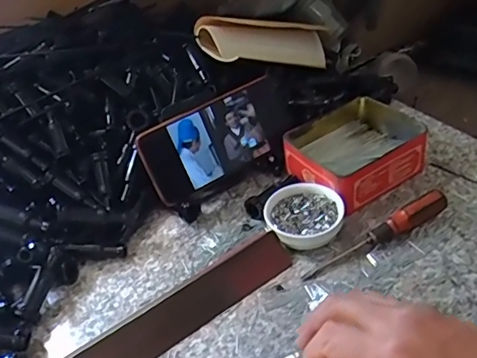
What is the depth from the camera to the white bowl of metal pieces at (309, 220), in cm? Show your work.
Edge pixels: (263, 215), (344, 215)
True size across the view ≈ 7.7 cm
Apparent size = 344 − 263 = 81 px
Focal length ≈ 500 px
Distance from the camera = focal length × true size / apparent size = 500 × 7.7 / 81 = 47.5 cm
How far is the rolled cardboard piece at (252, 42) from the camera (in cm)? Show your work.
Edge pixels: (195, 38), (322, 47)
True size across the view ≈ 16.4 cm
Apparent size = √((322 − 195)² + (47 − 38)²) = 127 px
Distance from the camera = focal length × true size / apparent size = 500 × 16.4 / 127 = 64.6 cm
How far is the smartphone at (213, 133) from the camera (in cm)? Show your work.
Edge pixels: (148, 176), (289, 112)
True size across the view ≈ 16.1 cm
Apparent size = √((289 − 148)² + (176 − 112)²) = 155 px
Distance from the camera = focal length × true size / apparent size = 500 × 16.1 / 155 = 51.9 cm
